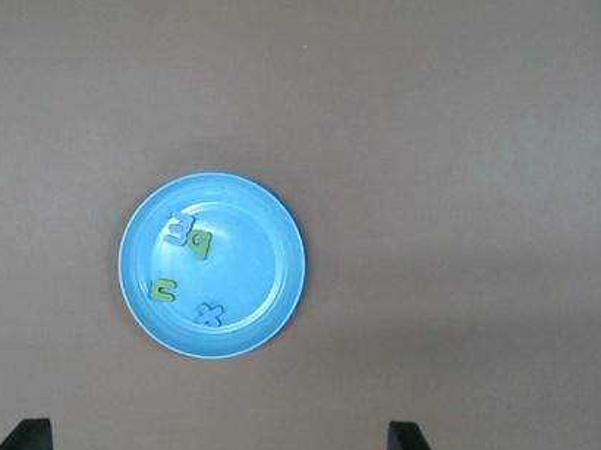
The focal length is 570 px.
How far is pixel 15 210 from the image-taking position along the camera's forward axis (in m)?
0.608

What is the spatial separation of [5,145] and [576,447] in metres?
0.728

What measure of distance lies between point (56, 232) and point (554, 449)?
2.012 ft

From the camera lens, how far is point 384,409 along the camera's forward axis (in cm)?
64.3

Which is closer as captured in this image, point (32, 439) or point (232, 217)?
point (32, 439)

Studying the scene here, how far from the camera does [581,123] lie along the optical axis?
2.170 feet

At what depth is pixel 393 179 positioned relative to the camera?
0.643 m

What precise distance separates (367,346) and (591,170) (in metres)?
0.320

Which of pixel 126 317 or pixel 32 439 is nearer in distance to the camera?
pixel 32 439

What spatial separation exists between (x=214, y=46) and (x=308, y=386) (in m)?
0.393

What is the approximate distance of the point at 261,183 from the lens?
0.631 meters

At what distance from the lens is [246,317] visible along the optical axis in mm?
624

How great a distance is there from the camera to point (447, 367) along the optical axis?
0.649 metres

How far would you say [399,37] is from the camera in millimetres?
645

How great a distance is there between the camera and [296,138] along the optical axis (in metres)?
0.635

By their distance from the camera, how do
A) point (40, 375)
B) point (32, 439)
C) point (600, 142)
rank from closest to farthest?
point (32, 439), point (40, 375), point (600, 142)

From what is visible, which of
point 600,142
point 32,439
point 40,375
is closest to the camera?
point 32,439

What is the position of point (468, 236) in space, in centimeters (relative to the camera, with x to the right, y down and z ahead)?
(18.6, 1.3, 65.0)

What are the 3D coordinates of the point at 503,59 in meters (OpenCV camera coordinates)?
(0.225, -0.184, 0.655)

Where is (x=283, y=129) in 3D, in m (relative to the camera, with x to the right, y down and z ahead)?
(-0.020, -0.105, 0.634)

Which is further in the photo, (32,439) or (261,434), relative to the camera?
(261,434)

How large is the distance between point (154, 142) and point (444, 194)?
328 millimetres

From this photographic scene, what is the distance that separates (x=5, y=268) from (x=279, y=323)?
1.021 ft
